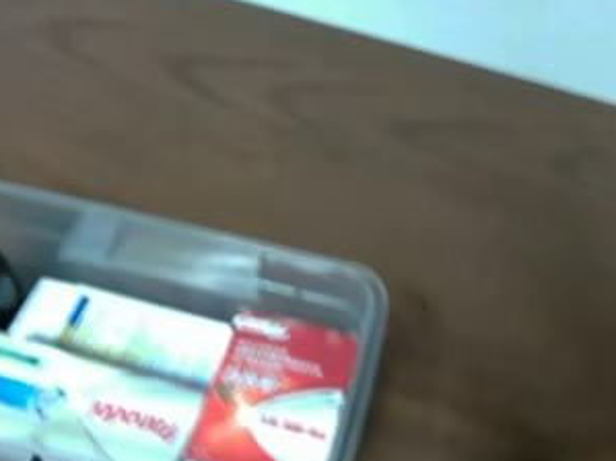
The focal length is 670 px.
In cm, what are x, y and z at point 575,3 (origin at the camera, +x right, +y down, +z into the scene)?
(22.1, -18.9, 53.8)

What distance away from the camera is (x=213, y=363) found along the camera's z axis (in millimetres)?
388

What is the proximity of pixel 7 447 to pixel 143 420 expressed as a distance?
65 mm

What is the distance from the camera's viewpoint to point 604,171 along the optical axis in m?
0.529

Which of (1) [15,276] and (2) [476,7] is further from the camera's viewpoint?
(2) [476,7]

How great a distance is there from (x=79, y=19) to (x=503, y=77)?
0.378 meters

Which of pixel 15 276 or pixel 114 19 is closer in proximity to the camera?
pixel 15 276

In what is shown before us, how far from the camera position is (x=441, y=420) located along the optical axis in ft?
1.319

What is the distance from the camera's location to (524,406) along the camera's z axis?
0.406 m

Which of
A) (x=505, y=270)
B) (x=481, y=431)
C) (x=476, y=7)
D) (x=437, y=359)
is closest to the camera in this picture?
(x=481, y=431)

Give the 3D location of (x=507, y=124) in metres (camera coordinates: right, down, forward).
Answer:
(0.172, -0.091, 0.562)

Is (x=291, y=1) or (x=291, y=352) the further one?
(x=291, y=1)

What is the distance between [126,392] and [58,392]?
0.034 m

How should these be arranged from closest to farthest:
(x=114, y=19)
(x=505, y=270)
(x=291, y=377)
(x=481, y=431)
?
(x=291, y=377) → (x=481, y=431) → (x=505, y=270) → (x=114, y=19)

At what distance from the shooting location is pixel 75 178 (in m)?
0.525

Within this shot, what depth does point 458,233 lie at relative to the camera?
491mm

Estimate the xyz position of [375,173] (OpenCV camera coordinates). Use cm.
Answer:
(5.5, -4.4, 52.7)

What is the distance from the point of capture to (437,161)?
1.754ft

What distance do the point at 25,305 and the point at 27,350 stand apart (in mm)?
54

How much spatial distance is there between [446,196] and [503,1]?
7.24 inches

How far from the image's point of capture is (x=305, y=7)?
642 mm

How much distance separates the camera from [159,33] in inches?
24.63

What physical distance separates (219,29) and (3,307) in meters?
0.325
